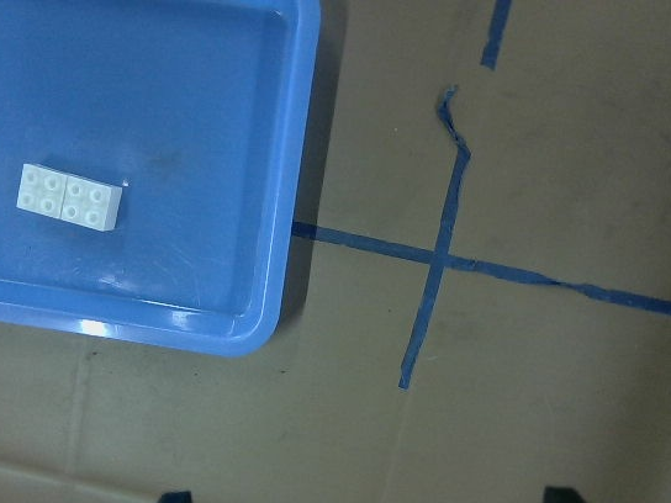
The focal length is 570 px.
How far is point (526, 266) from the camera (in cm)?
41.3
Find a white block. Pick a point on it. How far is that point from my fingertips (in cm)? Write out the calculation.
Where the fingertips would meet: pixel (364, 502), depth ≈ 16.0 cm
White block: pixel (41, 191), depth ≈ 40.6 cm
Ahead = object depth - fingertip depth = 40.6 - 16.0 = 24.6 cm
Right of the fingertips ≈ -21.0 cm
Down from the fingertips ≈ -13.2 cm
Straight-line distance = sqrt(ahead^2 + right^2 + down^2) = sqrt(24.6^2 + (-21.0)^2 + (-13.2)^2) = 34.9 cm
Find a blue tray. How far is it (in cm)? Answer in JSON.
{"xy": [173, 99], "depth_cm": 40.7}
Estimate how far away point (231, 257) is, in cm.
42.5
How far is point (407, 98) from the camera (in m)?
0.397
